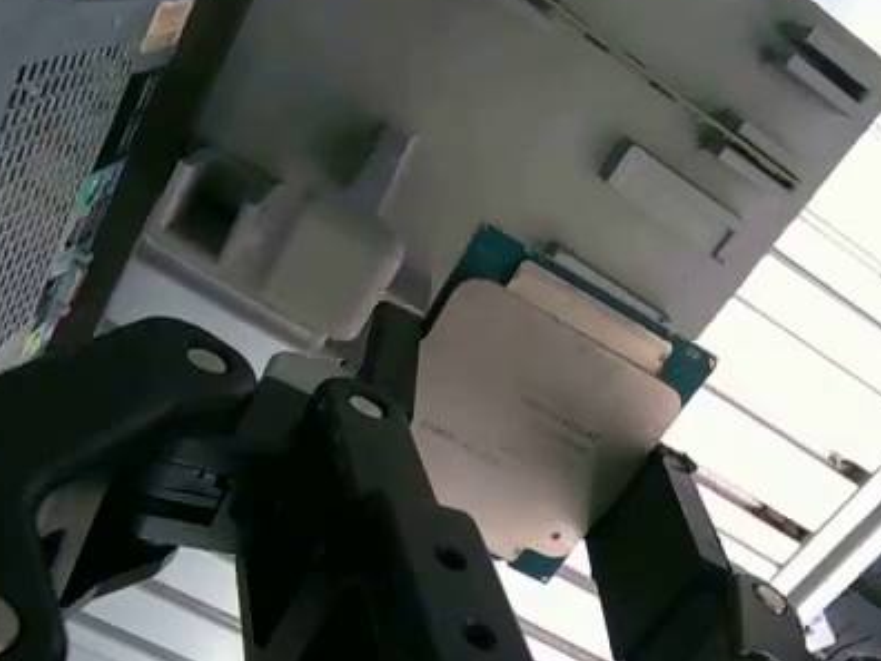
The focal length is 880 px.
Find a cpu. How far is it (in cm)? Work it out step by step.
Position in the image: (546, 388)
Endpoints: (425, 328), (630, 474)
Span in pixels = √((630 − 425)² + (474 − 328)²) = 252 px
Actual span ≈ 4.2 cm
Depth = focal length × actual span / span in pixels = 880 × 4.2 / 252 = 14.7 cm
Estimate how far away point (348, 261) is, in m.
0.21
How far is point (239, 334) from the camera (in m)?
0.38
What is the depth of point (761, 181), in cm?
31.8
